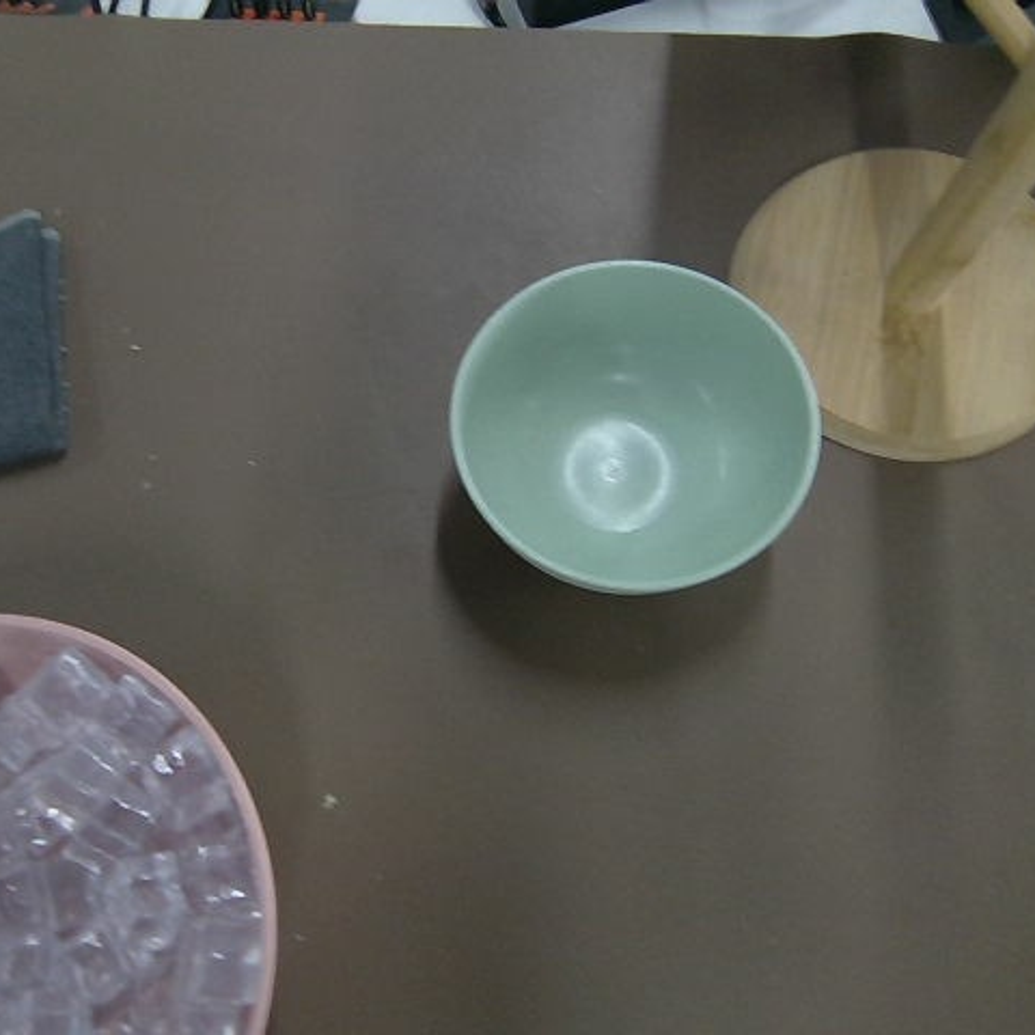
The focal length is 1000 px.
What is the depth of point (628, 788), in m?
0.379
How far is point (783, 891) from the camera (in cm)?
36.4
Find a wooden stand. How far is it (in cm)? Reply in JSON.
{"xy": [923, 285], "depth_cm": 40.7}
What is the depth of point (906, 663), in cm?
38.9
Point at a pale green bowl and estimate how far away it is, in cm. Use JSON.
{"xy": [637, 419], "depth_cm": 41.8}
